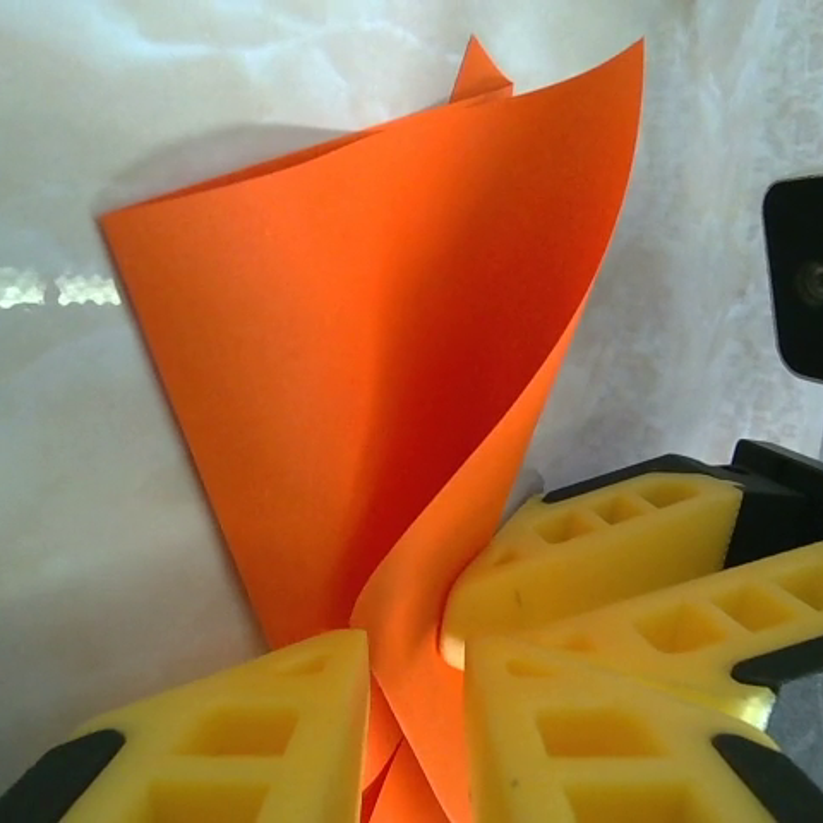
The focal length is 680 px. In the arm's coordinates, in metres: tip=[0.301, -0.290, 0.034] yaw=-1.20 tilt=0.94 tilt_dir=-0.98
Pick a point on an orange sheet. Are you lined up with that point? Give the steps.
Orange sheet: at (357, 304)
Going straight down, the gripper lands at: (342, 628)
Offset right in the picture ≈ 0.005 m
Offset up in the picture ≈ 0.049 m
Picture right, in the arm's axes = (cos(yaw), sin(yaw)) = (cos(-1.20), sin(-1.20)) = (0.362, -0.932)
Picture up, in the arm's axes = (-sin(yaw), cos(yaw)) = (0.932, 0.362)
Move = offset right * picture right + offset up * picture up = 0.005 * (0.362, -0.932) + 0.049 * (0.932, 0.362) = (0.047, 0.013) m
Goal = tip + move = (0.301, -0.290) + (0.047, 0.013) = (0.348, -0.277) m
Length of the move = sqrt(0.047^2 + 0.013^2) = 0.049 m
Lined up (within 0.02 m)? 0.049 >= 0.02, so no
